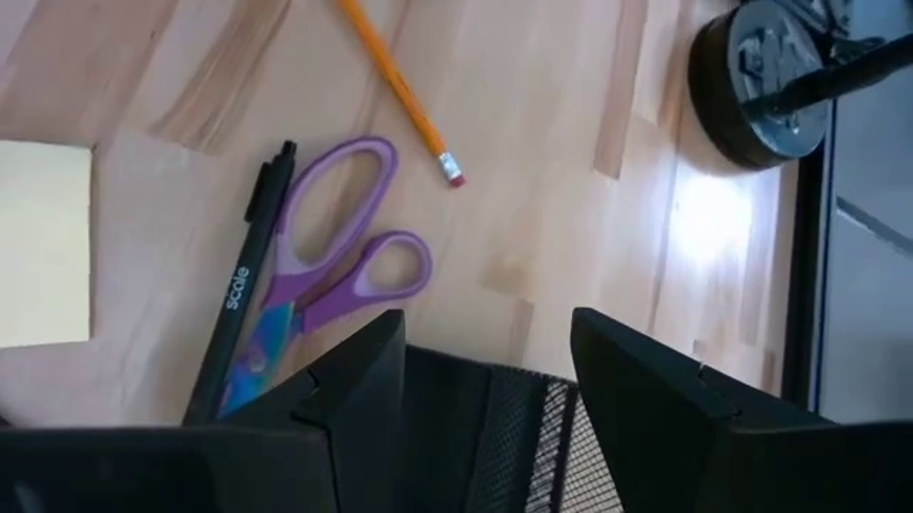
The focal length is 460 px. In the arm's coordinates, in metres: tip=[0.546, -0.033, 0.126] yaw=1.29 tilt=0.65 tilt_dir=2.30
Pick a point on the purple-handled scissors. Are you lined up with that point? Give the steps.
Purple-handled scissors: pixel (334, 301)
Spot straight below the gripper: (375, 337)
Gap right in the picture ≈ -0.021 m
Gap up in the picture ≈ 0.017 m
Picture right, in the arm's axes = (cos(yaw), sin(yaw)) = (cos(1.29), sin(1.29)) = (0.277, 0.961)
Picture up, in the arm's axes = (-sin(yaw), cos(yaw)) = (-0.961, 0.277)
Move = gap right × picture right + gap up × picture up = -0.021 × (0.277, 0.961) + 0.017 × (-0.961, 0.277) = (-0.022, -0.015) m
Goal = tip + move = (0.546, -0.033) + (-0.022, -0.015) = (0.524, -0.048) m
Length of the move = √((-0.022)² + (-0.015)²) = 0.027 m
Lined up (within 0.02 m)? 0.027 ≥ 0.02, so no
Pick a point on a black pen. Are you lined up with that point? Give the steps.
Black pen: pixel (243, 292)
Spot straight below the gripper: (375, 337)
Gap right in the picture ≈ -0.062 m
Gap up in the picture ≈ 0.019 m
Picture right, in the arm's axes = (cos(yaw), sin(yaw)) = (cos(1.29), sin(1.29)) = (0.277, 0.961)
Picture up, in the arm's axes = (-sin(yaw), cos(yaw)) = (-0.961, 0.277)
Move = gap right × picture right + gap up × picture up = -0.062 × (0.277, 0.961) + 0.019 × (-0.961, 0.277) = (-0.035, -0.054) m
Goal = tip + move = (0.546, -0.033) + (-0.035, -0.054) = (0.511, -0.087) m
Length of the move = √((-0.035)² + (-0.054)²) = 0.064 m
Lined up (within 0.02 m)? 0.064 ≥ 0.02, so no
